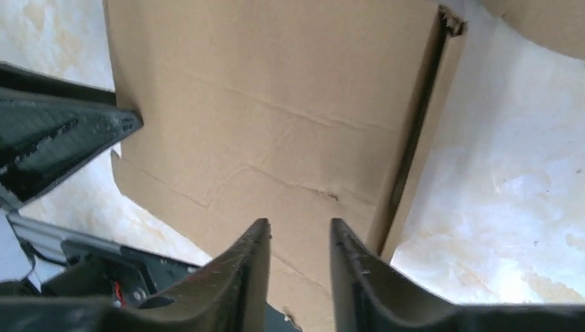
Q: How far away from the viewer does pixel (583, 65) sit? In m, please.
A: 0.137 meters
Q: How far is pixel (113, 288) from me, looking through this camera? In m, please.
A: 0.466 meters
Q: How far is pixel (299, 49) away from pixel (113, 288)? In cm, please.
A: 41.8 centimeters
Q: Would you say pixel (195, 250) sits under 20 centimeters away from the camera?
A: no
